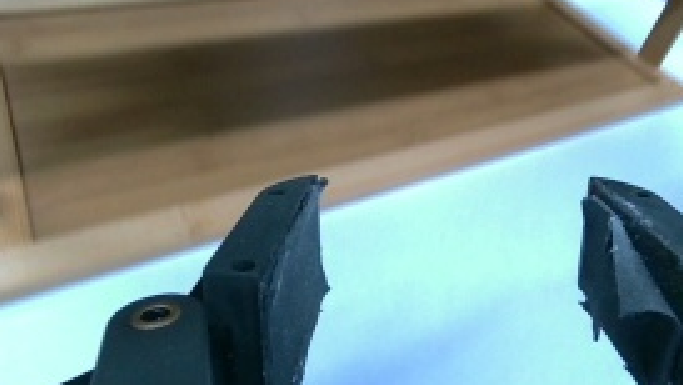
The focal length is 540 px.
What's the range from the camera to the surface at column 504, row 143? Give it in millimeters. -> approx. 320 mm
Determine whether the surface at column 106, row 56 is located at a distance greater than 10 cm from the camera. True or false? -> true
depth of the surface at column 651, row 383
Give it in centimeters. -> approx. 7.5 cm
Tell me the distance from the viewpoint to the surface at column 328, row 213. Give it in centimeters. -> approx. 27.6 cm
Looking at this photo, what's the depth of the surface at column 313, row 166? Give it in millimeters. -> approx. 291 mm
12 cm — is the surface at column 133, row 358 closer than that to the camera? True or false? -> true
